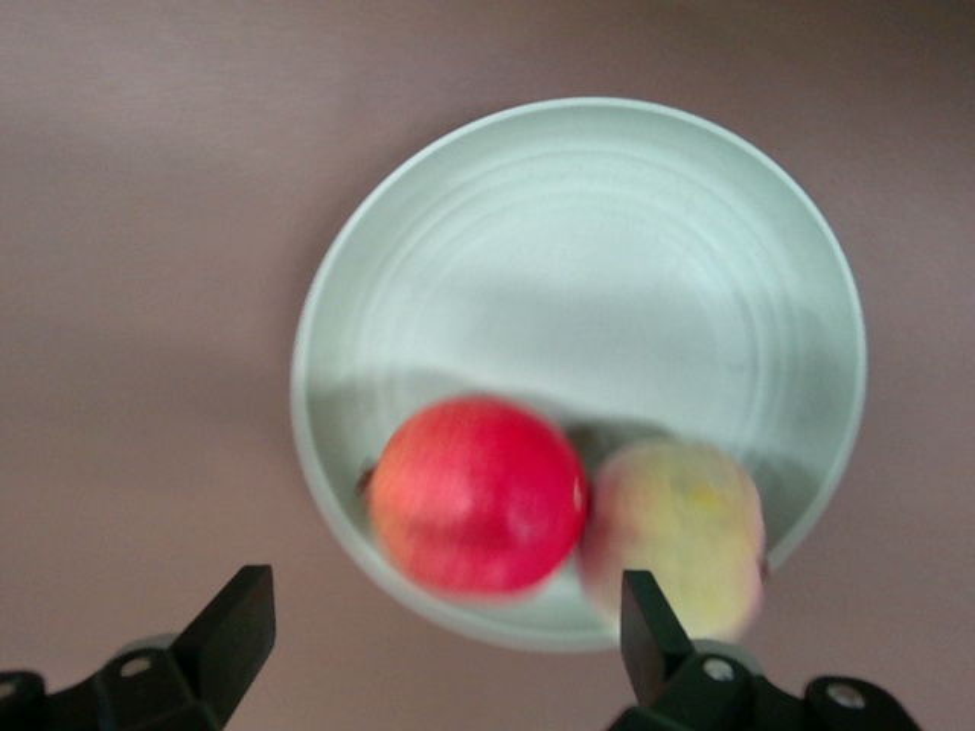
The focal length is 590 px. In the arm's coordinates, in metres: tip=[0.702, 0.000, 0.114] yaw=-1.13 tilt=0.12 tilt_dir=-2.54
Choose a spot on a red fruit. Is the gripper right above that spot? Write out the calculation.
Red fruit: pixel (476, 494)
Where the gripper would land: (455, 522)
Gap right in the picture ≈ 0.007 m
Gap up in the picture ≈ 0.009 m
Picture right, in the arm's axes = (cos(yaw), sin(yaw)) = (cos(-1.13), sin(-1.13)) = (0.427, -0.904)
Picture up, in the arm's axes = (-sin(yaw), cos(yaw)) = (0.904, 0.427)
Move = gap right × picture right + gap up × picture up = 0.007 × (0.427, -0.904) + 0.009 × (0.904, 0.427) = (0.011, -0.002) m
New position = tip + move = (0.702, 0.000) + (0.011, -0.002) = (0.713, -0.002) m
Distance to move = √(0.011² + (-0.002)²) = 0.011 m
Lined up (within 0.02 m)? 0.011 < 0.02, so yes
